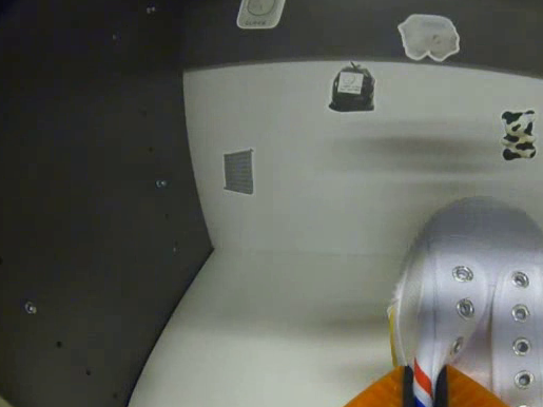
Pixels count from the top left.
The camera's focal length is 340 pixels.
Measured from the camera, is the spot at pixel (x=236, y=10) farther than the spot at pixel (x=526, y=91)?
Answer: Yes
Measured from the camera, is the spot at pixel (x=163, y=340) farther than the spot at pixel (x=284, y=396)?
Answer: Yes
Measured from the camera, is the spot at pixel (x=321, y=180) farther than the spot at pixel (x=404, y=143)?
Answer: Yes
Depth reading at the spot at pixel (x=207, y=275) in centimeters? Leave out the unit.
Answer: 33.2
